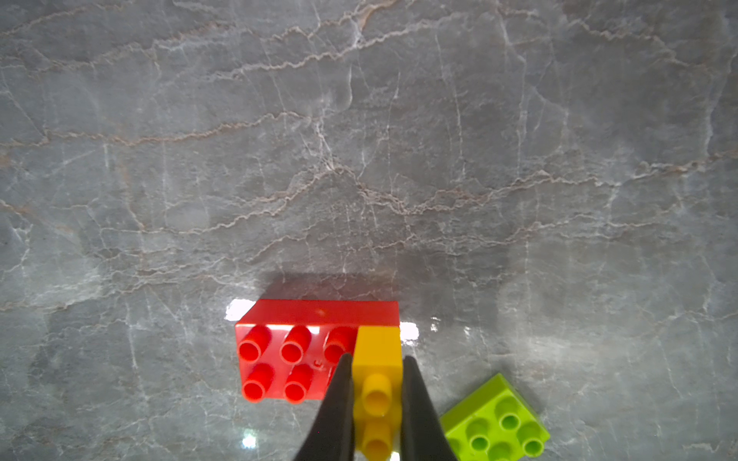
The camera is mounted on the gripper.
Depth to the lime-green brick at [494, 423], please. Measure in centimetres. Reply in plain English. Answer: The z-distance from the camera to the lime-green brick at [494, 423] is 10.3 centimetres.
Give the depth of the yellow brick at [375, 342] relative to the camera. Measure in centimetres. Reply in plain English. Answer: The yellow brick at [375, 342] lies at roughly 9.2 centimetres from the camera.
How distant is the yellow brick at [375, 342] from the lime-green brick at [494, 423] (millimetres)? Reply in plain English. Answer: Between the lime-green brick at [494, 423] and the yellow brick at [375, 342], the distance is 60 millimetres.
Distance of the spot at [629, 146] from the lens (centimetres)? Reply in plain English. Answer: The spot at [629, 146] lies at roughly 8.9 centimetres from the camera.
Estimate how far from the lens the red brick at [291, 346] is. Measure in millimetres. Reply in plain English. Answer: The estimated depth of the red brick at [291, 346] from the camera is 98 millimetres.
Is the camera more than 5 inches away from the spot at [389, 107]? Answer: No.
